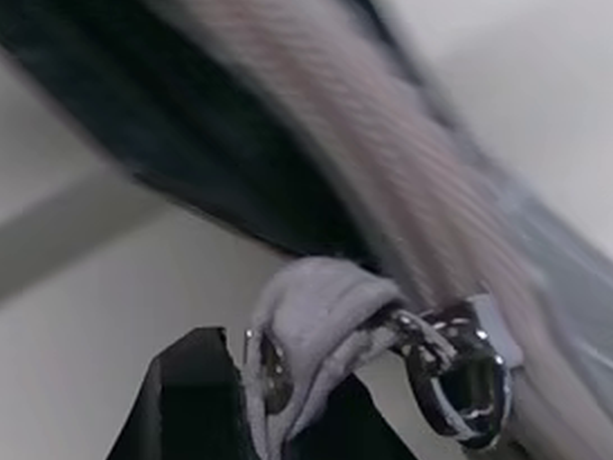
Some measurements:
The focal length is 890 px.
| distance camera to the spot at column 492, row 274 (mm) | 87 |
| real distance the spot at column 176, row 138 to the spot at column 43, row 191 (mm) | 75 |
| the spot at column 362, row 414 z-depth (mm) | 73 |
| distance between the spot at column 326, row 456 and the spot at column 272, row 207 (mm) | 29 |
| the spot at column 513, row 5 depth (mm) | 229 |
| estimated depth of the spot at column 176, row 138 (mm) | 95 |
| sensor-to-spot at column 326, row 456 distance (mm) | 70 |
| the spot at column 43, row 191 depth (mm) | 162 |
